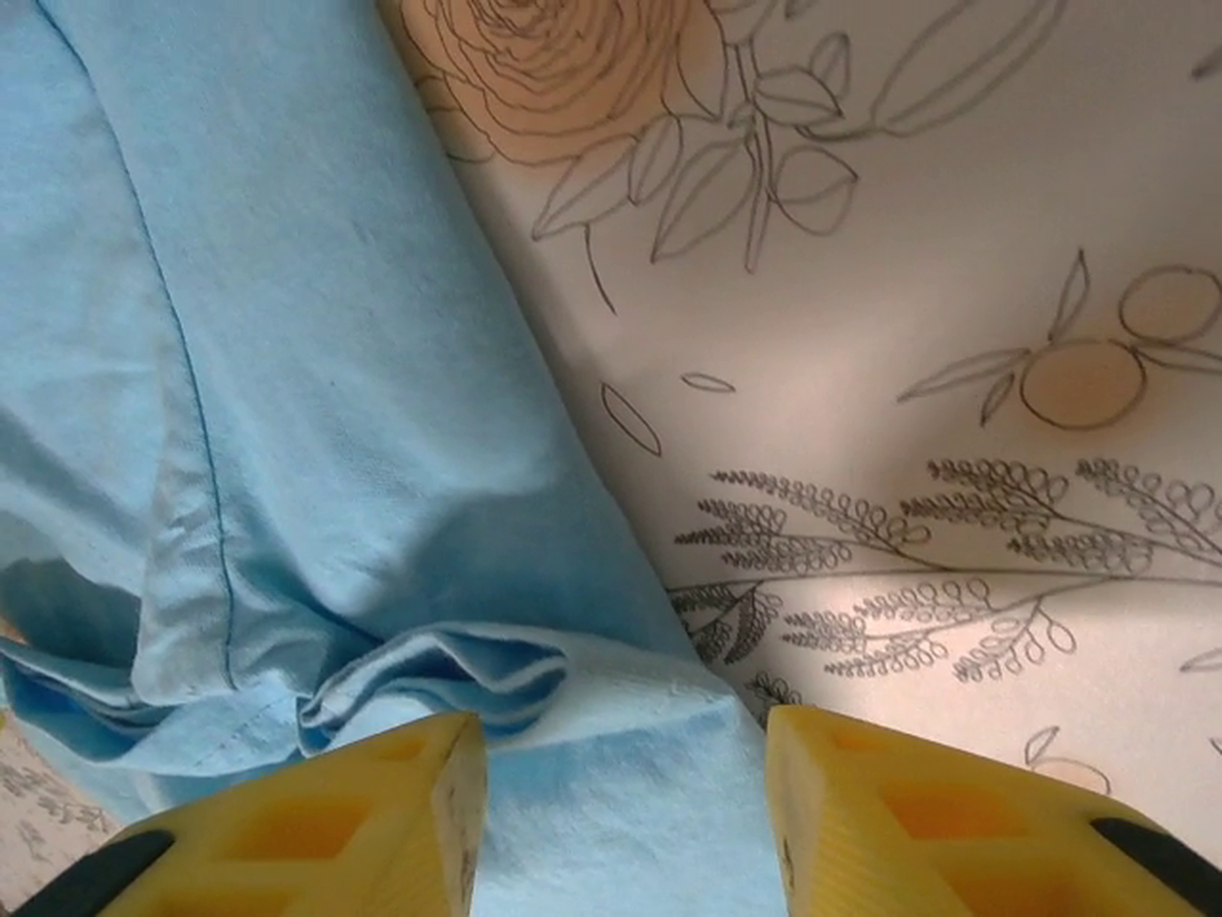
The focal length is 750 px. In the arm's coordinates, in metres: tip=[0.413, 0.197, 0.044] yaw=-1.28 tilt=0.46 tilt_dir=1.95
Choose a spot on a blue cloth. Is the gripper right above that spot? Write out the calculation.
Blue cloth: pixel (308, 514)
Spot straight below the gripper: (708, 603)
Offset right in the image: about -0.076 m
Offset up in the image: about 0.002 m
Image right, in the arm's axes = (cos(yaw), sin(yaw)) = (cos(-1.28), sin(-1.28)) = (0.287, -0.958)
Image up, in the arm's axes = (-sin(yaw), cos(yaw)) = (0.958, 0.287)
Move = offset right * image right + offset up * image up = -0.076 * (0.287, -0.958) + 0.002 * (0.958, 0.287) = (-0.020, 0.073) m
New position = tip + move = (0.413, 0.197) + (-0.020, 0.073) = (0.393, 0.270) m
Distance to move = sqrt((-0.020)^2 + 0.073^2) = 0.076 m
Lined up (within 0.02 m)? 0.076 >= 0.02, so no
